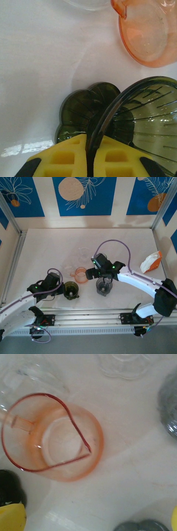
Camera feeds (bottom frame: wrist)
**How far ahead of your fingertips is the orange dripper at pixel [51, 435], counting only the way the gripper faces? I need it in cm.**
16.0 centimeters

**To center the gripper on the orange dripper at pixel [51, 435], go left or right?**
left

